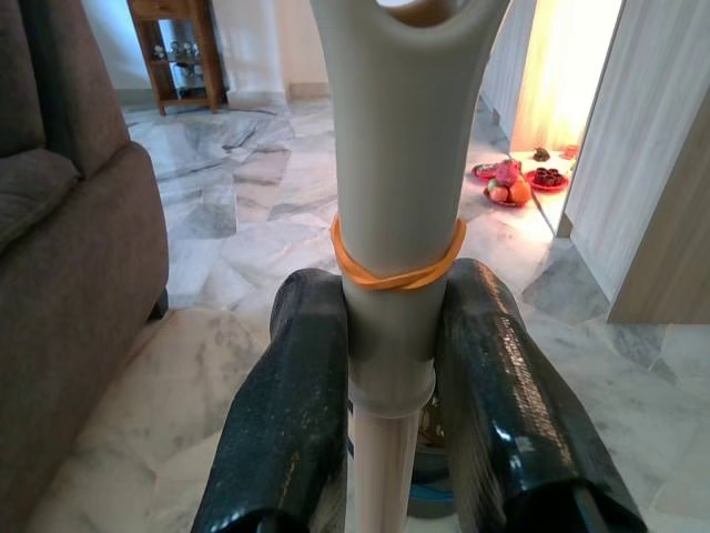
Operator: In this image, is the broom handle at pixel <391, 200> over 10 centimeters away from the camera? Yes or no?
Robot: No
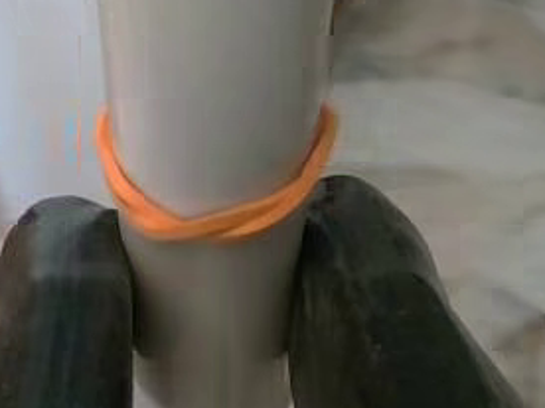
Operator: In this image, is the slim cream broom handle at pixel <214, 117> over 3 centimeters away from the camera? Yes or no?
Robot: Yes
